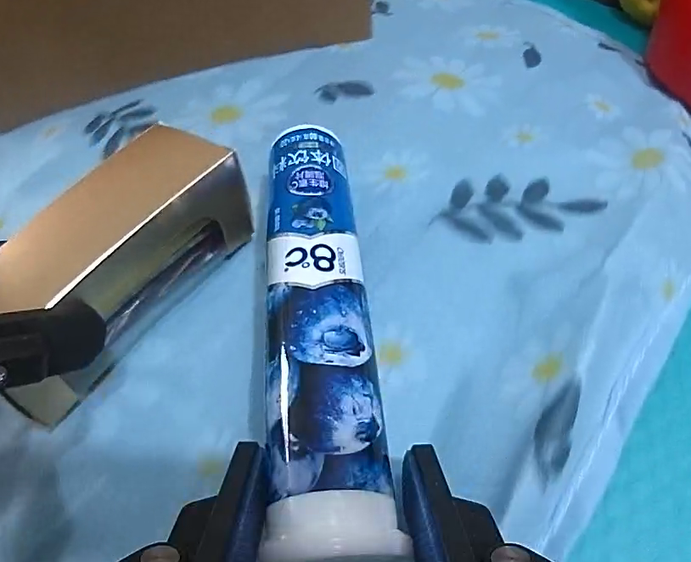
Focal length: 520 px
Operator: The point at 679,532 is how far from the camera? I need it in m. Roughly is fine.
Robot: About 0.11 m
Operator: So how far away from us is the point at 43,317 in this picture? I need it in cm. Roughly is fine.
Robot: About 12 cm
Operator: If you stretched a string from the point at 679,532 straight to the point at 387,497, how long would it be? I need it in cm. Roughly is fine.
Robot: About 9 cm
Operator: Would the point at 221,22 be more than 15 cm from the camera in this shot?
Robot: Yep
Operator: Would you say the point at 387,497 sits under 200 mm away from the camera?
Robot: Yep
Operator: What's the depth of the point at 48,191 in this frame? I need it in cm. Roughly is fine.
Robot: About 21 cm
